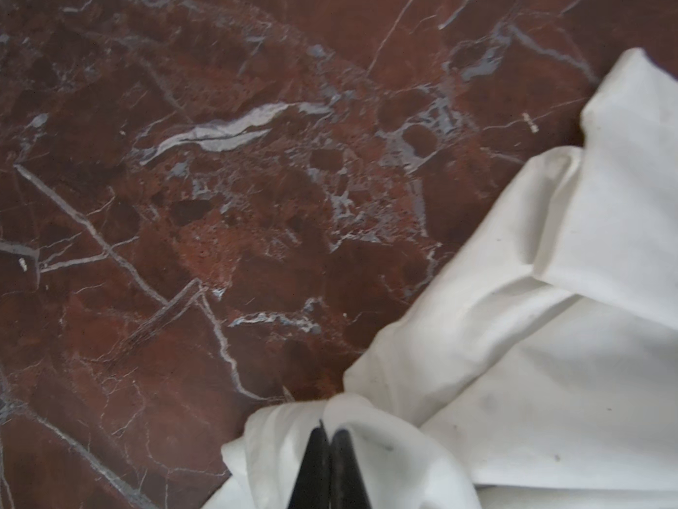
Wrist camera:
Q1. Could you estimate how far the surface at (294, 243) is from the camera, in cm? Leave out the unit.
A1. 19.4

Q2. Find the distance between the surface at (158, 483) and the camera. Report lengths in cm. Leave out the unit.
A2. 19.4

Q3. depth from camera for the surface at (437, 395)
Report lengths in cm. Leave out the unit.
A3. 16.4

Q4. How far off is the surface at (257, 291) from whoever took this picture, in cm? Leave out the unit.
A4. 19.4

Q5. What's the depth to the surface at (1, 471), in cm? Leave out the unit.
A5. 20.5

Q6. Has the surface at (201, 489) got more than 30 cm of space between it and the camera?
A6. no

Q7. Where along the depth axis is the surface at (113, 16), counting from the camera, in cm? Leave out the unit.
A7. 21.4

